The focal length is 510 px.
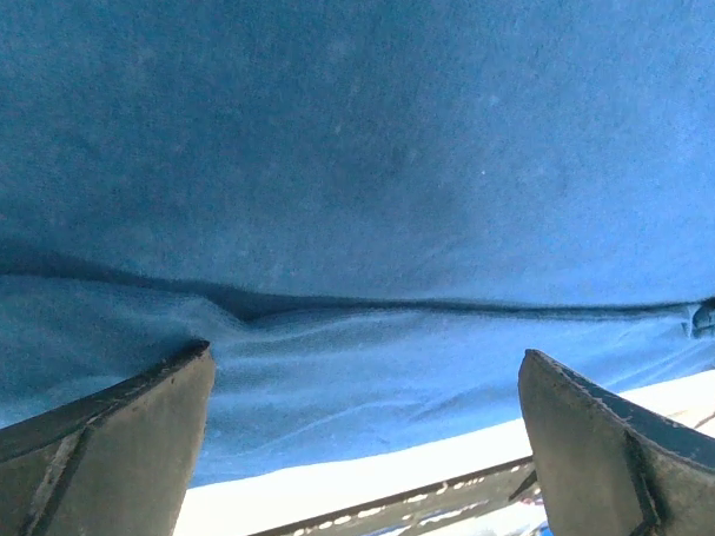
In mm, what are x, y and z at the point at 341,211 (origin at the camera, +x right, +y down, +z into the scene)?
(-4, -14, 125)

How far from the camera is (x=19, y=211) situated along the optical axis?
99 mm

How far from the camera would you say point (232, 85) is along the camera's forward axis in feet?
0.31

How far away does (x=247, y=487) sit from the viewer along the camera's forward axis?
0.805ft

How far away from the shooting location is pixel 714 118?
151 millimetres

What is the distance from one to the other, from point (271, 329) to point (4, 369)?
0.205 ft

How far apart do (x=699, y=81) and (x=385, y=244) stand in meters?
0.10

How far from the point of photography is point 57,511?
3.15 inches

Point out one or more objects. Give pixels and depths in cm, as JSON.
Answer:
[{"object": "blue cloth", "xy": [379, 163], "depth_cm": 11.8}]

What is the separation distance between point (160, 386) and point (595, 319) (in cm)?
18.9

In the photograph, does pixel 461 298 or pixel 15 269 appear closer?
pixel 15 269

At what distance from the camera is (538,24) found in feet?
0.34

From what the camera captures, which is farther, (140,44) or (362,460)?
(362,460)

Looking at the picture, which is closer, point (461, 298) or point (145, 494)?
point (145, 494)

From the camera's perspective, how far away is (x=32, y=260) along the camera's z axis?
4.27 inches

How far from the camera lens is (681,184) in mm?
170

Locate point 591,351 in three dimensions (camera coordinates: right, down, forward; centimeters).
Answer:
(12.7, 4.5, 26.5)

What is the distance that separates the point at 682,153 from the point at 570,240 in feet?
0.15
